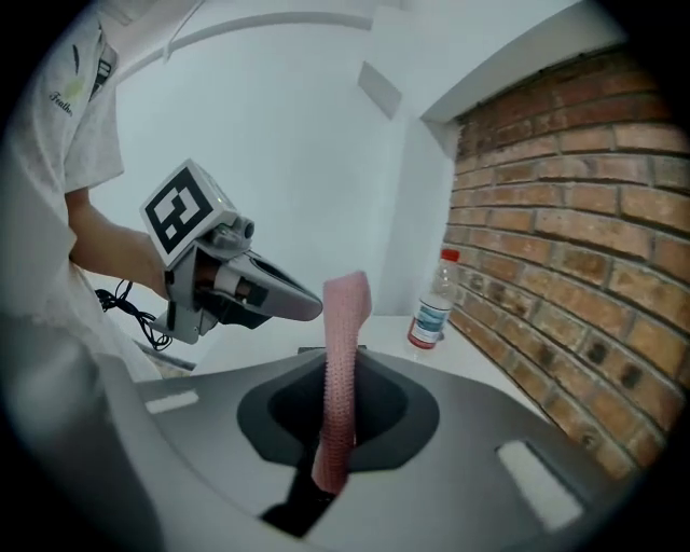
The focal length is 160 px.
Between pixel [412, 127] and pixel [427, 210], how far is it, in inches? 11.6 inches
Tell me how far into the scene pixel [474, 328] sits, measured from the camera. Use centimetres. 35.0 centimetres
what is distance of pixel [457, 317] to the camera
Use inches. 16.4 inches
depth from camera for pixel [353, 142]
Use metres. 0.540 metres
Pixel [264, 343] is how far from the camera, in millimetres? 291 millimetres
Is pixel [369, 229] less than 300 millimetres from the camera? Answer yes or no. no
